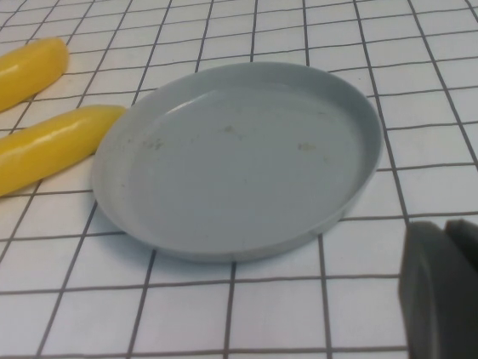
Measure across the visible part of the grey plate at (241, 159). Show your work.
Physical size ~ 18.9 cm
Edges: (97, 198), (380, 127)
Size in the image = sqrt((380 - 97)**2 + (198 - 127)**2) = 292 px
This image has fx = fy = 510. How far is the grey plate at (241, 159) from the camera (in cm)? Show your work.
Depth = focal length * physical size / size in the image = 510 * 18.9 / 292 = 33.0 cm
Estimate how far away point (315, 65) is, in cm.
44.2
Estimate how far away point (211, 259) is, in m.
0.285
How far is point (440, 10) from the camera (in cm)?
48.0
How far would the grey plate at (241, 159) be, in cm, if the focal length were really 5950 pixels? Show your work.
Depth = focal length * physical size / size in the image = 5950 * 18.9 / 292 = 385.1 cm
